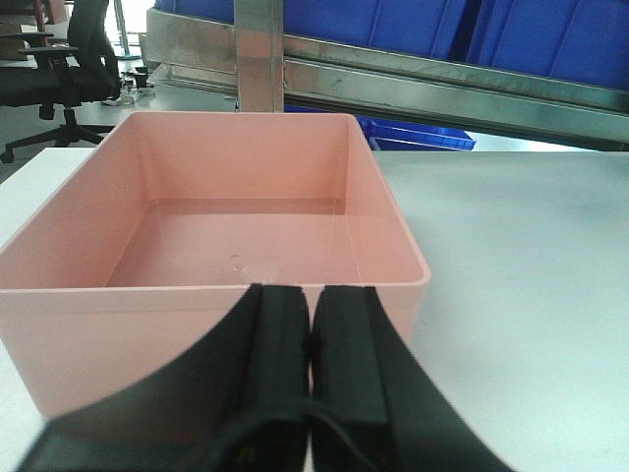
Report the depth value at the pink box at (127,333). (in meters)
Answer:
0.259 m
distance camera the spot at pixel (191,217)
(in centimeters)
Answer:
51.4 cm
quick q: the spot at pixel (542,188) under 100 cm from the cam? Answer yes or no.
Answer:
yes
